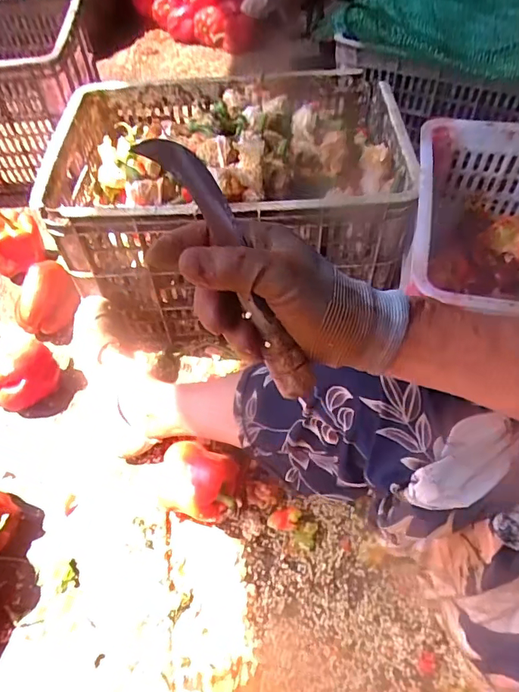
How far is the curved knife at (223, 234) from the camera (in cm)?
29.8
